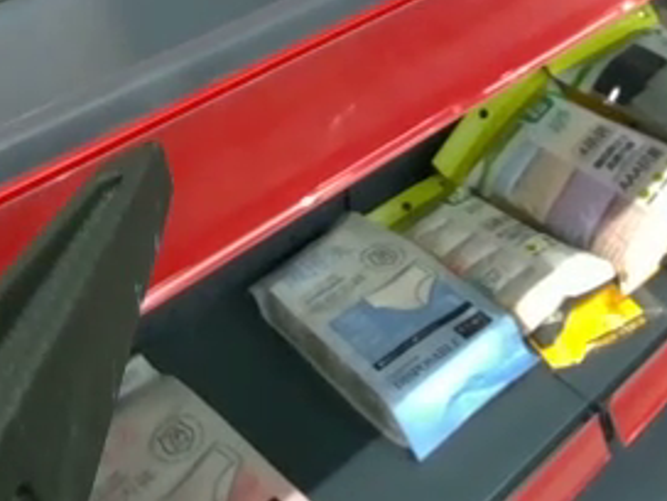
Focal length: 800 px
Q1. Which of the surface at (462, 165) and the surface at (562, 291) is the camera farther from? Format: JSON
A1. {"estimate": "surface at (462, 165)"}

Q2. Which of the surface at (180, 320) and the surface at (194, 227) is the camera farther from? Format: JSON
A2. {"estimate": "surface at (180, 320)"}

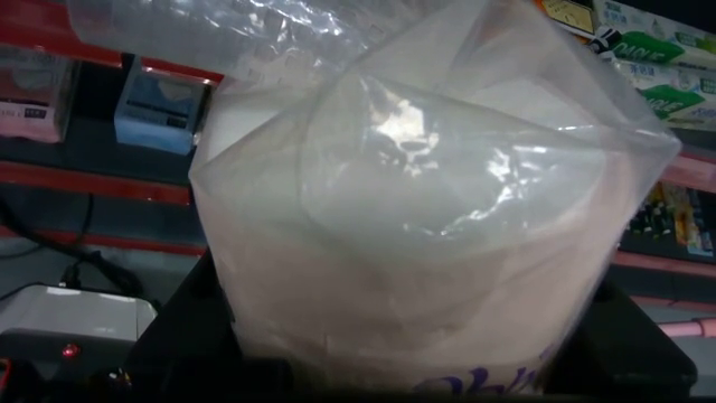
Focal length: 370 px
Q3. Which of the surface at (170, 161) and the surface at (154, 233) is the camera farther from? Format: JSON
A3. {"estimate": "surface at (154, 233)"}

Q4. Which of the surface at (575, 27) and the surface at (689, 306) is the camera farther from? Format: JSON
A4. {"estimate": "surface at (689, 306)"}

